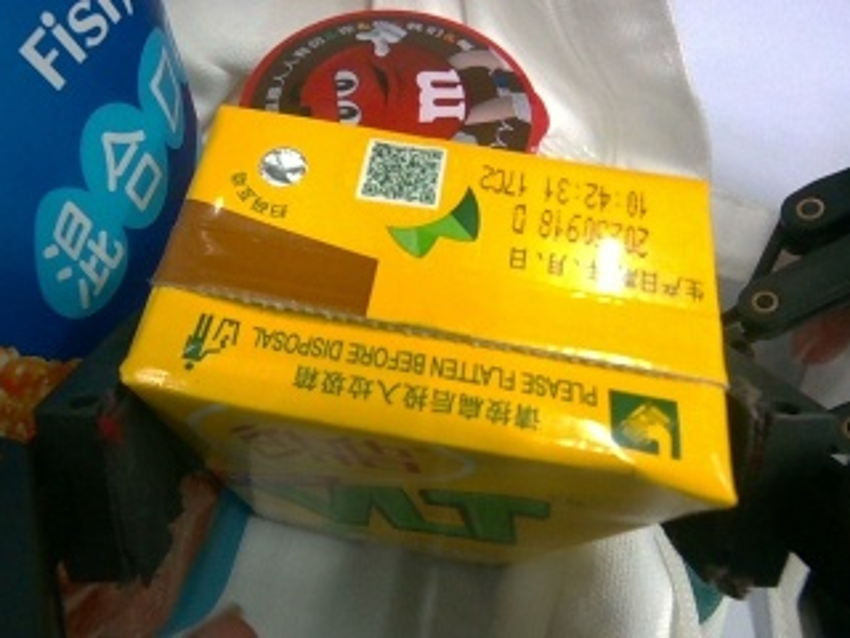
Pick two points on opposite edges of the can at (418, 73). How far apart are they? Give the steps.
Actual size ~ 5.7 cm
Edge pixels: (275, 49), (534, 93)
Size in the image = sqrt((534 - 275)**2 + (93 - 49)**2) = 263 px
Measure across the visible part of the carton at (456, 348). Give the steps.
Actual size ~ 5.7 cm
Edge pixels: (150, 300), (725, 391)
Size in the image = sqrt((725 - 150)**2 + (391 - 300)**2) = 582 px
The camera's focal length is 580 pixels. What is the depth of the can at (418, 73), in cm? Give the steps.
Depth = focal length * actual size / size in the image = 580 * 5.7 / 263 = 12.6 cm
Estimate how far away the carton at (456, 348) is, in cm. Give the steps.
Depth = focal length * actual size / size in the image = 580 * 5.7 / 582 = 5.7 cm
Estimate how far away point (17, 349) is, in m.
0.062
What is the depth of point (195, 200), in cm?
6.5
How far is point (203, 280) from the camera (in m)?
0.060
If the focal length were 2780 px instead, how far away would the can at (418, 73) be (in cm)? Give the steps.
Depth = focal length * actual size / size in the image = 2780 * 5.7 / 263 = 60.3 cm
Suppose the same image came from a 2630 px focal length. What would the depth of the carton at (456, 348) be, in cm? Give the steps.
Depth = focal length * actual size / size in the image = 2630 * 5.7 / 582 = 25.8 cm
